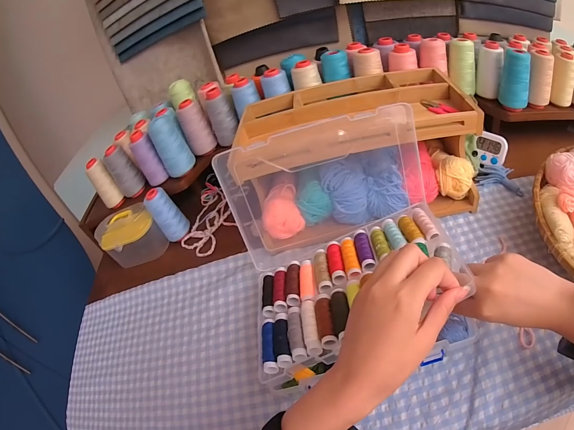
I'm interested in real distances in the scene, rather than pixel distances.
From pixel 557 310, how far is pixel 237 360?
14.62 inches

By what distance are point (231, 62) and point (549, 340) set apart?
720 millimetres

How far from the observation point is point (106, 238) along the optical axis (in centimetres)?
55.8

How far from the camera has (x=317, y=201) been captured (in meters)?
0.441

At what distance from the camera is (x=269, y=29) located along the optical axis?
53.4 cm

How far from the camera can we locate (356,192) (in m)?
0.429

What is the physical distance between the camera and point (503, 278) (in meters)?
0.220

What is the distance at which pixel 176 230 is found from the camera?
0.571 m

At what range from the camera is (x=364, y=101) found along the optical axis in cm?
41.7

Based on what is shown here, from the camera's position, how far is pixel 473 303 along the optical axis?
0.238 m

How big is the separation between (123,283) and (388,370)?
0.567m

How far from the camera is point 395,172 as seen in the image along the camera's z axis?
42.1 cm

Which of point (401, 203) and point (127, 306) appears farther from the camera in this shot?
point (127, 306)

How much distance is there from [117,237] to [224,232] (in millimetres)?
214

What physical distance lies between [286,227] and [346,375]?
10.37 inches

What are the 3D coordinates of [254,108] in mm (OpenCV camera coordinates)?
(-59, -175, 507)

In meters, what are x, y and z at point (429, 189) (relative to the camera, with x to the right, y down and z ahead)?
(0.194, -0.039, 0.409)

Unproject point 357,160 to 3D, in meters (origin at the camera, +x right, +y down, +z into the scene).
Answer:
(0.107, -0.086, 0.483)

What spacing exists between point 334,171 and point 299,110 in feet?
0.336
